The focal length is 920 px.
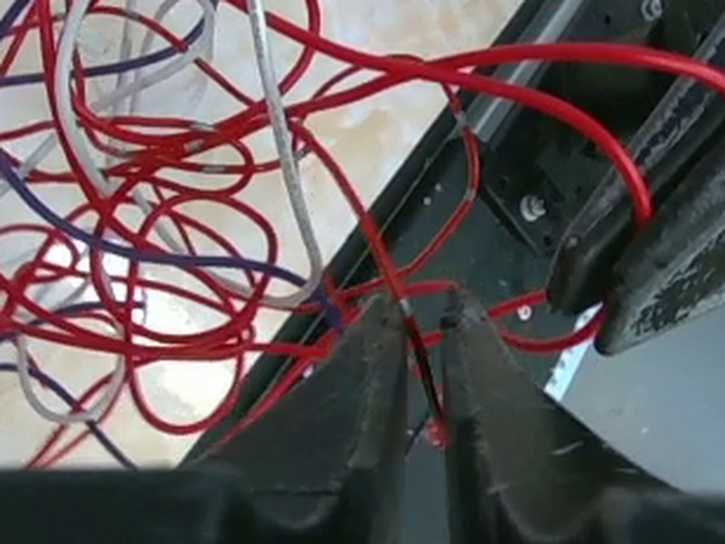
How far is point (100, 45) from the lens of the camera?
0.337 metres

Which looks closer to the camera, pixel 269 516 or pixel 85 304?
pixel 269 516

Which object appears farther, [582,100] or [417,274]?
[582,100]

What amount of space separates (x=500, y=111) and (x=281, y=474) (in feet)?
1.330

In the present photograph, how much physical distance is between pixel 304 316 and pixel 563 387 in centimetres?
16.0

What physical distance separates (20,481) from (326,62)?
0.382 meters

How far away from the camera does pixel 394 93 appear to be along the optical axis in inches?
16.78

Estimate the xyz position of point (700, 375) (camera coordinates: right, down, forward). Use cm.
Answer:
(20.6, 6.3, 55.6)

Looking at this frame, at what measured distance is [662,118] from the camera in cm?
11.2

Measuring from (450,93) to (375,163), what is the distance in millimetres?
50

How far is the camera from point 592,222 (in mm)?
113

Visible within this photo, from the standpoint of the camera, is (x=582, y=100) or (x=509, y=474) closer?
(x=509, y=474)

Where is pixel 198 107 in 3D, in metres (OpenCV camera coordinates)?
(-0.064, -0.065, 0.363)

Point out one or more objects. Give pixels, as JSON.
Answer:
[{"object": "red strand", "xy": [394, 283]}]

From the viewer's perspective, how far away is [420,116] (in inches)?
17.14

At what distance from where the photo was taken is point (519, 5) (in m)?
0.485

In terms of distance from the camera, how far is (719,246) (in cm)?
11.0

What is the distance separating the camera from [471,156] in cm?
44.6
